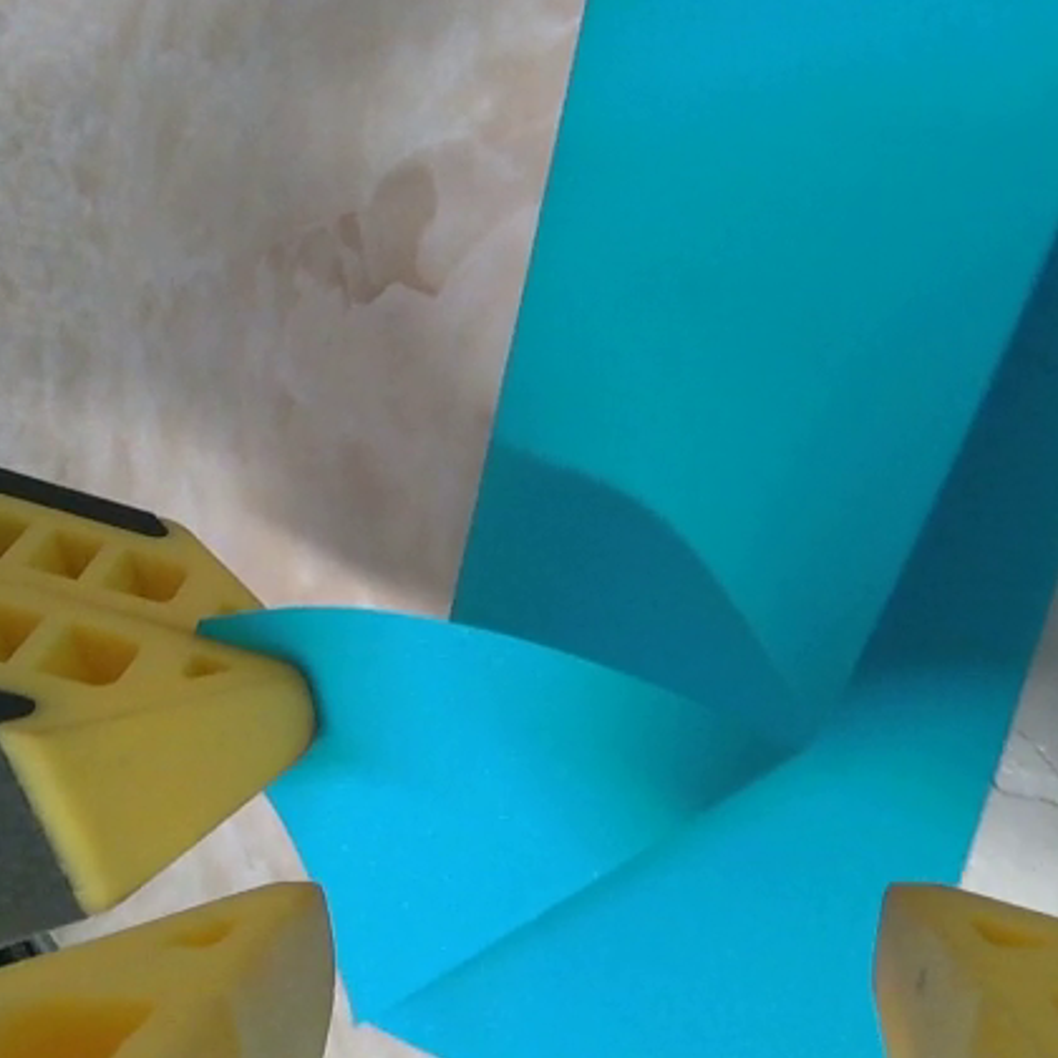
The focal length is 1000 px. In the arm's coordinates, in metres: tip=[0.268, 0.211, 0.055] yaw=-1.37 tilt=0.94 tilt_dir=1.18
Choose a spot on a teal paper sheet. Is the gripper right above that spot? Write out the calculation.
Teal paper sheet: at (736, 845)
Spot straight below the gripper: (865, 851)
Gap right in the picture ≈ -0.020 m
Gap up in the picture ≈ -0.003 m
Picture right, in the arm's axes = (cos(yaw), sin(yaw)) = (cos(-1.37), sin(-1.37)) = (0.199, -0.980)
Picture up, in the arm's axes = (-sin(yaw), cos(yaw)) = (0.980, 0.199)
Move = gap right · picture right + gap up · picture up = -0.020 · (0.199, -0.980) + (-0.003) · (0.980, 0.199) = (-0.007, 0.019) m
Target = tip + move = (0.268, 0.211) + (-0.007, 0.019) = (0.261, 0.230) m
Distance to move = √((-0.007)² + 0.019²) = 0.02025 m
Lined up (within 0.02 m)? 0.02025 ≥ 0.02, so no
